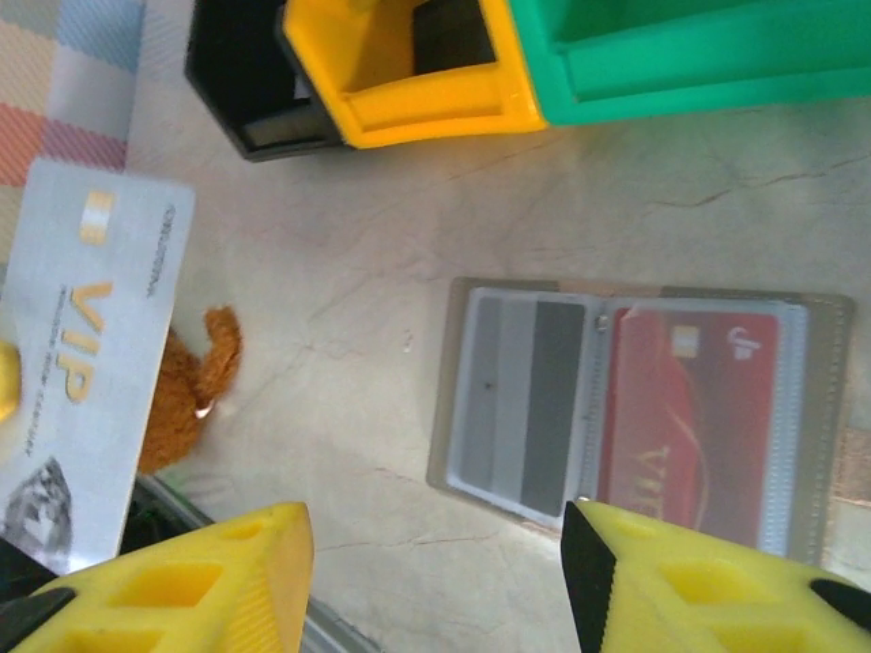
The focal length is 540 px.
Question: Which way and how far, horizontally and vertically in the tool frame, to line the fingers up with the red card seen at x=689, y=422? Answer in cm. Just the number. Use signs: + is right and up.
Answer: 8.8, -3.8

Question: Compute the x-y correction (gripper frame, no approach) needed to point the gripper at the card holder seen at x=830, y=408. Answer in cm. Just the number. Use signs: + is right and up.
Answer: 12.1, -2.1

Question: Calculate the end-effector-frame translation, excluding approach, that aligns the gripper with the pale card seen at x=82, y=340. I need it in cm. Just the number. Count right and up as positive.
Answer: -7.5, 2.0

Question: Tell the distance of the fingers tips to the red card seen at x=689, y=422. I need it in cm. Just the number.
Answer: 12.7

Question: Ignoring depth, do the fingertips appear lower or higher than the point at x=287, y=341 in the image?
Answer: lower

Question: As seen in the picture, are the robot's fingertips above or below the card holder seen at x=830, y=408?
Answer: below

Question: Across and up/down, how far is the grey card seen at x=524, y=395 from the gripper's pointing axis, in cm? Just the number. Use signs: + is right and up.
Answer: 3.9, -5.4

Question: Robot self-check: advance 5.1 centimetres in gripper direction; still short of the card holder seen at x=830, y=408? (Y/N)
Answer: Y

